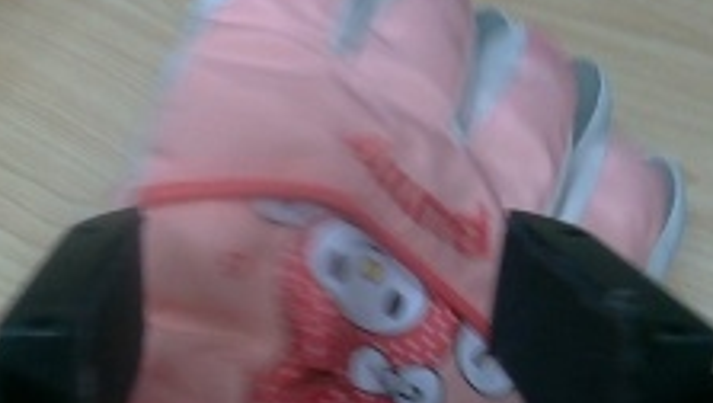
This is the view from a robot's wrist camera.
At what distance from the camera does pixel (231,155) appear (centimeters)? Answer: 13.3cm from the camera.
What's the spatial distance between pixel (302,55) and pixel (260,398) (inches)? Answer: Roughly 2.7in.
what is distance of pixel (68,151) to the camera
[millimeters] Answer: Roughly 226mm.
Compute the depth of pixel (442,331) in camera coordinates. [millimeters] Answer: It's 134mm away.
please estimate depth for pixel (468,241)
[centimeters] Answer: It's 13.8cm away.
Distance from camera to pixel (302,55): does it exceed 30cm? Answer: No.
